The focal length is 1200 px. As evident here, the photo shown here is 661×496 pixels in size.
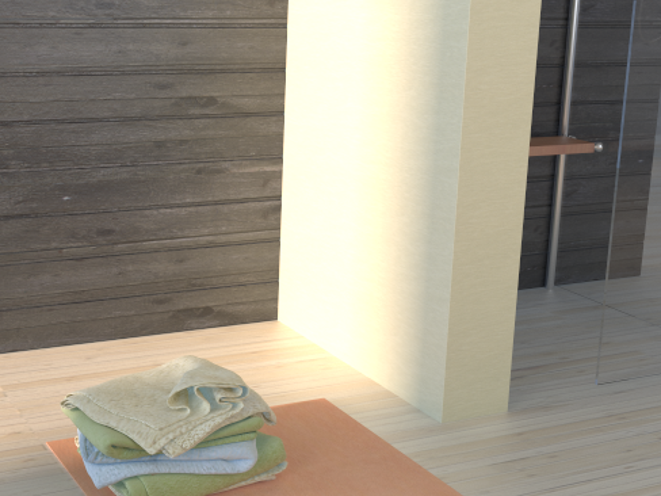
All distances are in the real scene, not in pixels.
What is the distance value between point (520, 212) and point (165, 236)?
1.06 meters

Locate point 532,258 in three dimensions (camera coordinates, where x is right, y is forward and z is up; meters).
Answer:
(0.68, 4.09, -0.03)

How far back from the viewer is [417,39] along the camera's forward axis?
287cm

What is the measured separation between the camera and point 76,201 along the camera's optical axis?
325cm

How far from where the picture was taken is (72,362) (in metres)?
3.21

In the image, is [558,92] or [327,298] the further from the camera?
[558,92]

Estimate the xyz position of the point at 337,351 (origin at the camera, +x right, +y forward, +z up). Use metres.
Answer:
(0.02, 3.34, -0.29)

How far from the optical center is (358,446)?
2.75 m

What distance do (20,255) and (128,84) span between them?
545 mm

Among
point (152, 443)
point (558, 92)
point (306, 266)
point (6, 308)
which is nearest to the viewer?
point (152, 443)

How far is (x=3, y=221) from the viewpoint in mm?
3167

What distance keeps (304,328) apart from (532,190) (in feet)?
3.31

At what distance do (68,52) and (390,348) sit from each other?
115cm

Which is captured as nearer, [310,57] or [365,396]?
[365,396]

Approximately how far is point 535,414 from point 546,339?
24.3 inches

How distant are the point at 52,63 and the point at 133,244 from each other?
558 millimetres

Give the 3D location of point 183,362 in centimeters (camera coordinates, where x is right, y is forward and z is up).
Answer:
(-33, 273, -26)

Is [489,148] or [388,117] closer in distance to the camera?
[489,148]

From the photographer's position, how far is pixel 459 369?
9.53 feet

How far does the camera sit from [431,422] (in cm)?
292

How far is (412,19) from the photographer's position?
113 inches

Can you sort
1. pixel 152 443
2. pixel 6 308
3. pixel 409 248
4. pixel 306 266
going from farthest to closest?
pixel 306 266 > pixel 6 308 > pixel 409 248 > pixel 152 443

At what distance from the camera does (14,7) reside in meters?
3.05
